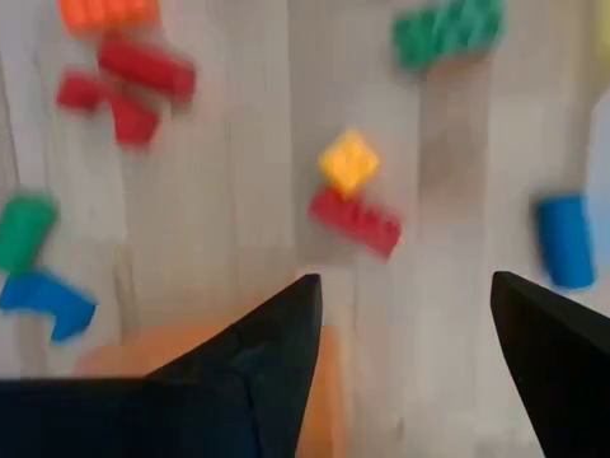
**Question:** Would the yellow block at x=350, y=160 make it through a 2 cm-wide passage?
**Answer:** Nope.

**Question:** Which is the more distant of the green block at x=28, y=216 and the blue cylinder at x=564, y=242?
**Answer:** green block

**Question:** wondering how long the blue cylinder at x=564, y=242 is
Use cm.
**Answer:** 6.0

